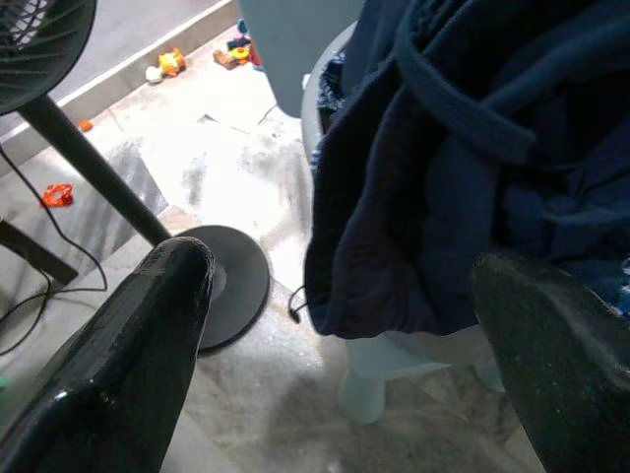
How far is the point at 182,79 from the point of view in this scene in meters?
1.249

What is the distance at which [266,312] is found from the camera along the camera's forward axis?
83.6cm

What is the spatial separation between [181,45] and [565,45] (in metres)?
1.362

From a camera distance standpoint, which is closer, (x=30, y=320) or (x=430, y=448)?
(x=430, y=448)

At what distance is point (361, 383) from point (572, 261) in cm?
48.2

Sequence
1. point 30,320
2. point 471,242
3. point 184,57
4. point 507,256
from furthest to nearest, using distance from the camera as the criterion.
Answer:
point 184,57, point 30,320, point 471,242, point 507,256

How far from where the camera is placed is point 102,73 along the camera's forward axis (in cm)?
116.5

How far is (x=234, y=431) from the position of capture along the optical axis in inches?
28.51

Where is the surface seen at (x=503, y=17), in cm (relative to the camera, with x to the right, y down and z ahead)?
(6.5, -7.8, 14.3)

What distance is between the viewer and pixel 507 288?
85 mm

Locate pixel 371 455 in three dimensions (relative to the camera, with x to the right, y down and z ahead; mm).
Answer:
(89, 378, 685)

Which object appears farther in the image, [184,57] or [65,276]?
[184,57]

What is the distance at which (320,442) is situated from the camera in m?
0.702

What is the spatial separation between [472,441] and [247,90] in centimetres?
105.3

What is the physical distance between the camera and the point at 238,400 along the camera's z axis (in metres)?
0.750

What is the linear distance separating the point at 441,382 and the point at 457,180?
0.671 meters

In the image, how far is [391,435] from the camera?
0.699 metres

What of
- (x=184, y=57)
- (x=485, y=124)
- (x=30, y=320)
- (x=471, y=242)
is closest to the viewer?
(x=485, y=124)

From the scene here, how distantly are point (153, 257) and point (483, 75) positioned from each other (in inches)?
5.34

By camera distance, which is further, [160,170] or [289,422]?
[160,170]

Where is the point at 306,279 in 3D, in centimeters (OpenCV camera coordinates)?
(-0.6, 2.2, 19.7)

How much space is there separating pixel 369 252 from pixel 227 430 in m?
0.676

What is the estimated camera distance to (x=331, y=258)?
19.1cm
